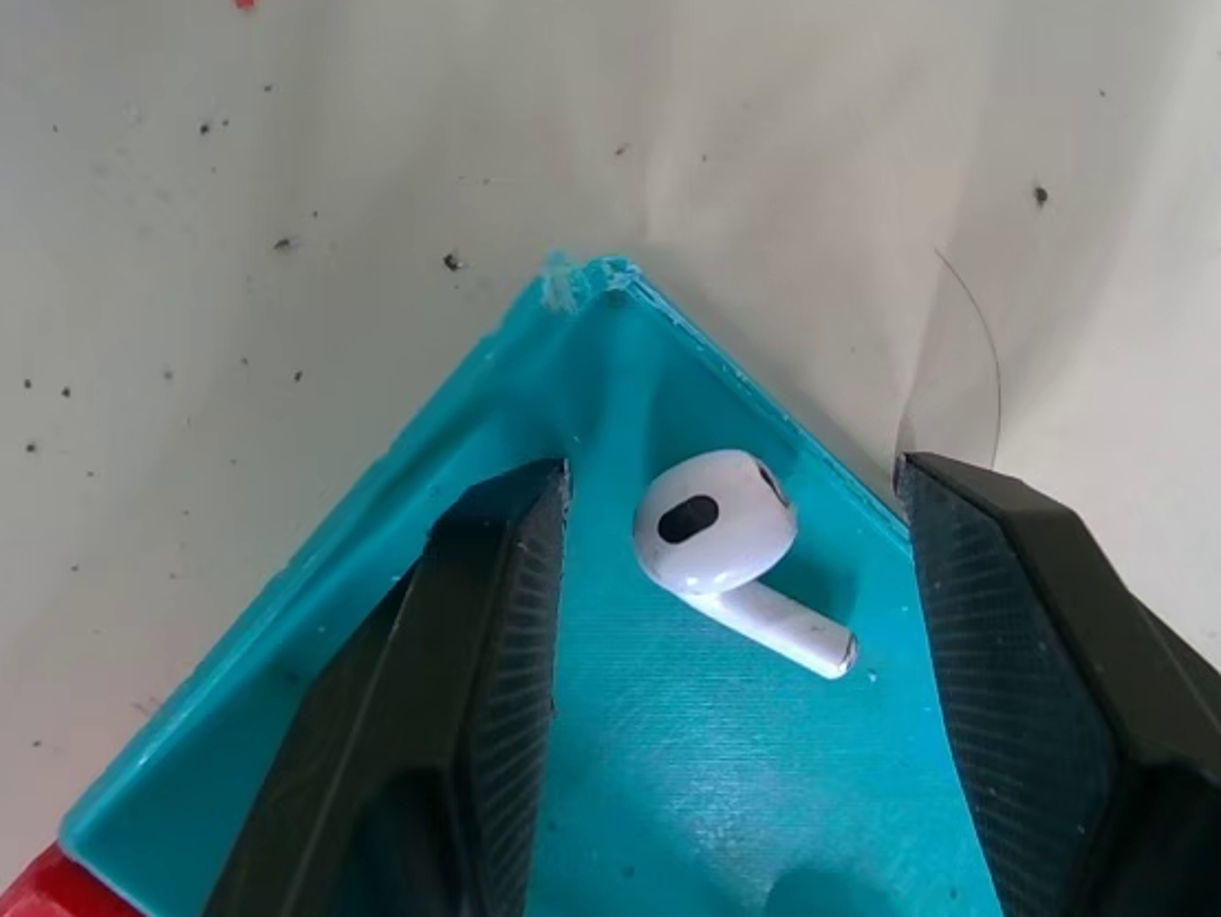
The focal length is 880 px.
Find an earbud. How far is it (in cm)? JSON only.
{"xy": [717, 523], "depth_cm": 9.3}
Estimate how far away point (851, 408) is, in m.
0.106
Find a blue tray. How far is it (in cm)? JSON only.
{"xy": [737, 799], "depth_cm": 11.8}
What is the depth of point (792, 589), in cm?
10.9
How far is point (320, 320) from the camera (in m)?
0.099
